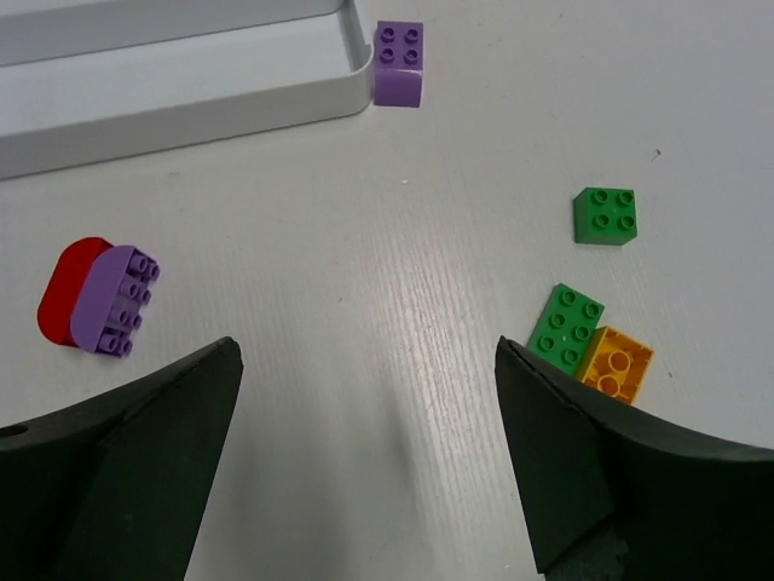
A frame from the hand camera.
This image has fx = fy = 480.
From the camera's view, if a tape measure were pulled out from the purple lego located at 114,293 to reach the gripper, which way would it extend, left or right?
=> right
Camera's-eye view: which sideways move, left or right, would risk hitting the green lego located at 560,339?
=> right
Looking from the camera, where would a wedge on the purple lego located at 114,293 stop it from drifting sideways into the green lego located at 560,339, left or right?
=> right
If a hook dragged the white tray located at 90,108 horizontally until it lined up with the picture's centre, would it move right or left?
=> right
